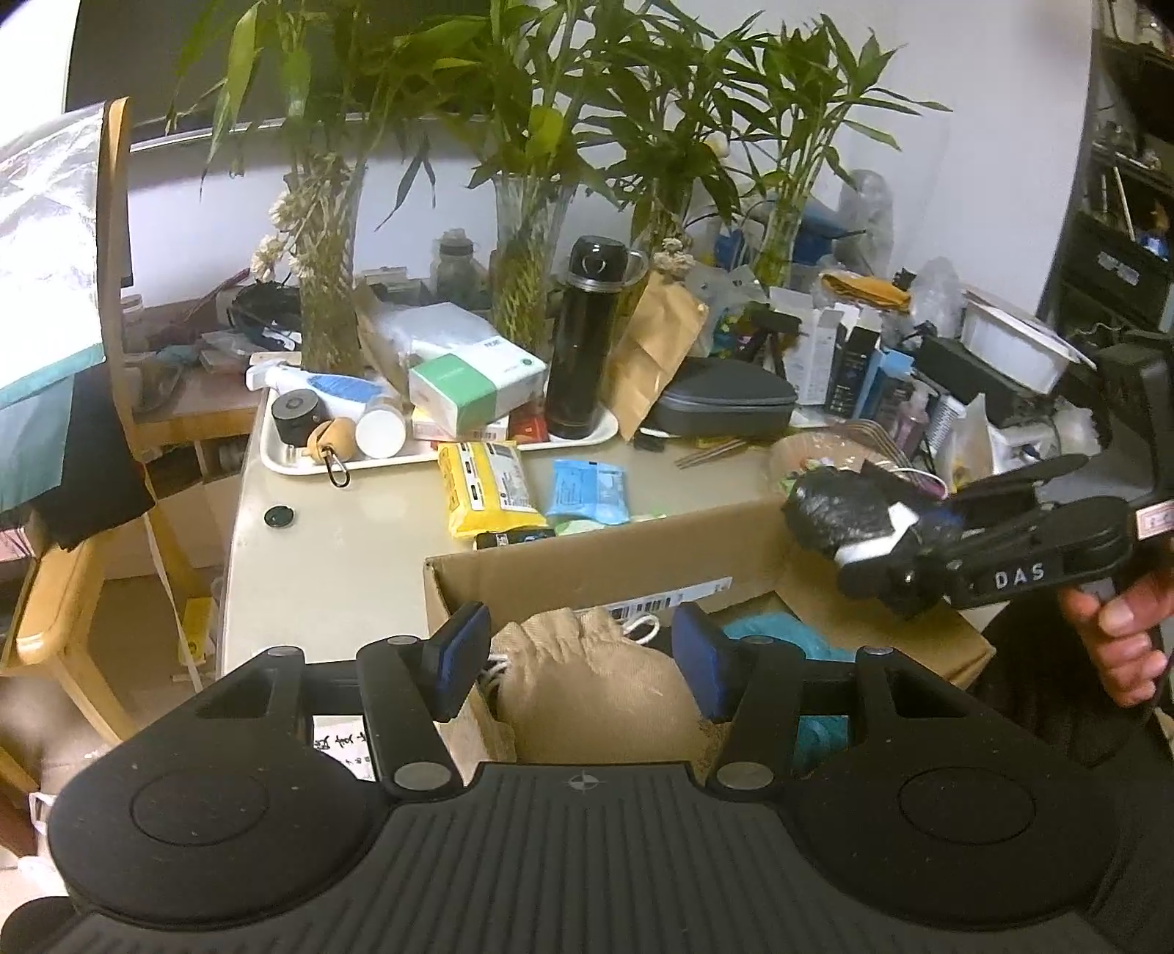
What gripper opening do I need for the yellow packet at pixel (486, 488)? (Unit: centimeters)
7.5 centimeters

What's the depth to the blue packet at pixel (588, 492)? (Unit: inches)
21.7 inches

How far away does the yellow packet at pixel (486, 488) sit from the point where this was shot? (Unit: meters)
0.494 meters

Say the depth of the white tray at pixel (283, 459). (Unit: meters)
0.538 meters

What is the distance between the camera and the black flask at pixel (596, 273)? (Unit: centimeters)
55.0 centimeters

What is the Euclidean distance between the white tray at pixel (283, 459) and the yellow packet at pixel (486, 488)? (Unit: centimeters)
24.9 centimeters

